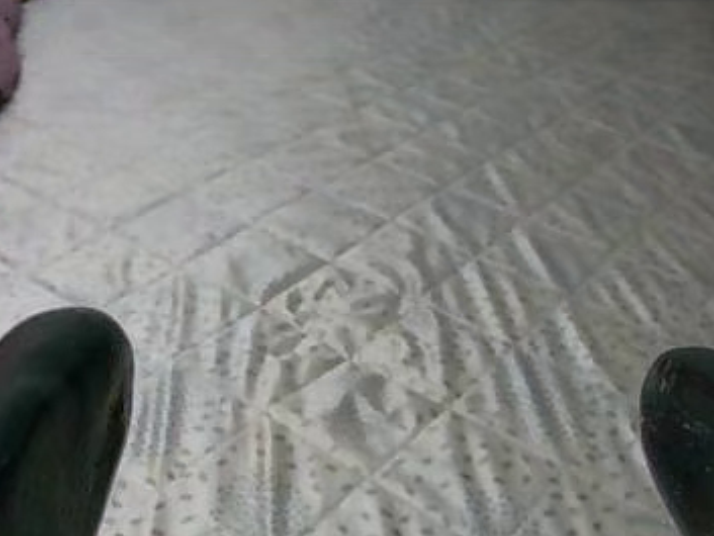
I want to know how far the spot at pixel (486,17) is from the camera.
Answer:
Around 1324mm
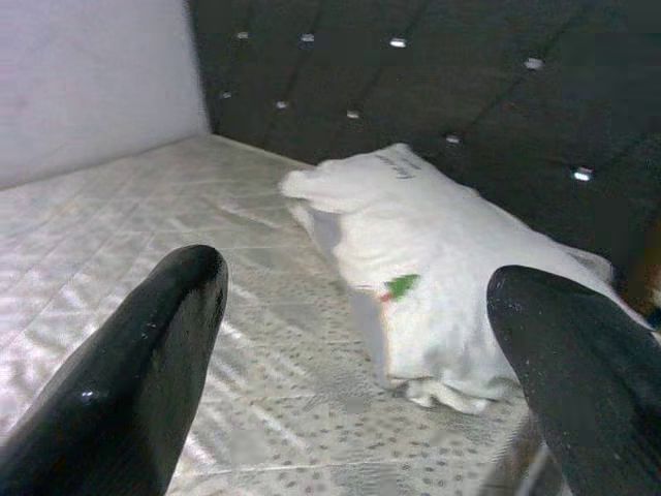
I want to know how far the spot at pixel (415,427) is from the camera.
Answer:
Around 509mm
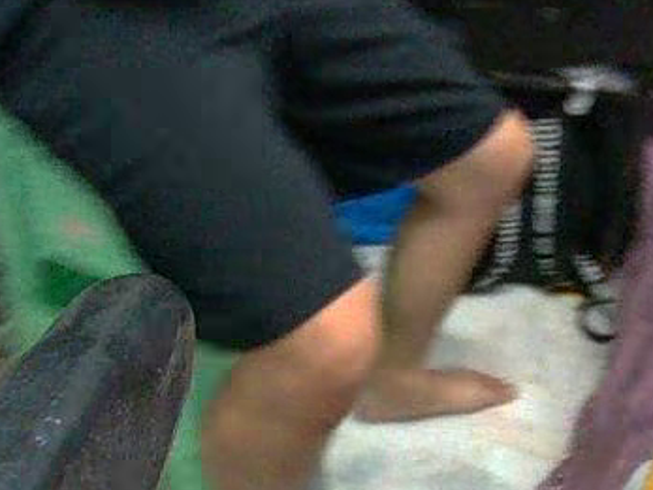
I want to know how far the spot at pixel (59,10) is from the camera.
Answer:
Around 603mm
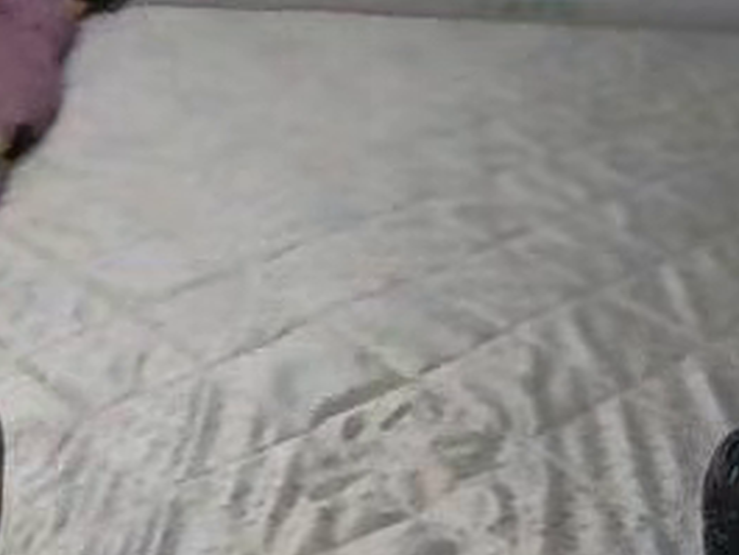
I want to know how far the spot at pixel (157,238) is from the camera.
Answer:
Around 901mm
